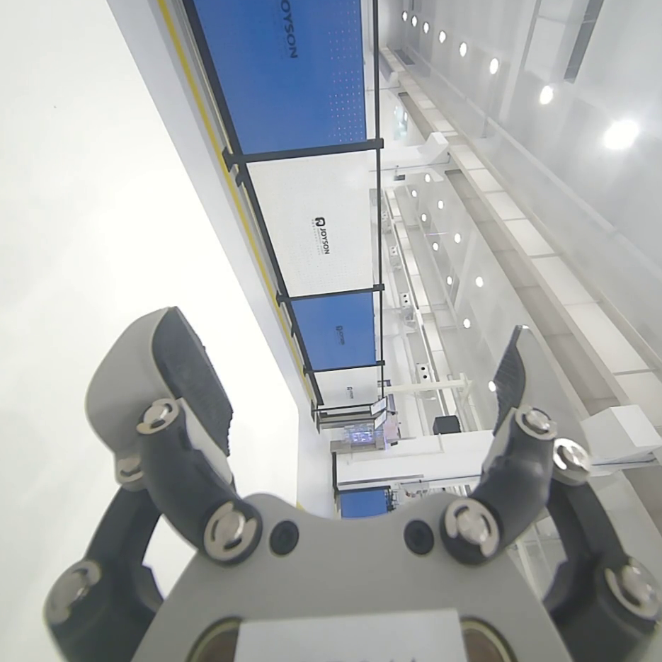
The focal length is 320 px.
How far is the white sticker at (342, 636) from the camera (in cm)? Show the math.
True size ≈ 3.3 cm
Edge pixels: (238, 636), (461, 636)
Apparent size = 461 - 238 = 223 px
Depth = focal length × true size / apparent size = 320 × 3.3 / 223 = 4.7 cm
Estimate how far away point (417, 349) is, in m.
5.886
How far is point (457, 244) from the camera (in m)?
6.014
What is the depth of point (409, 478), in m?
4.238
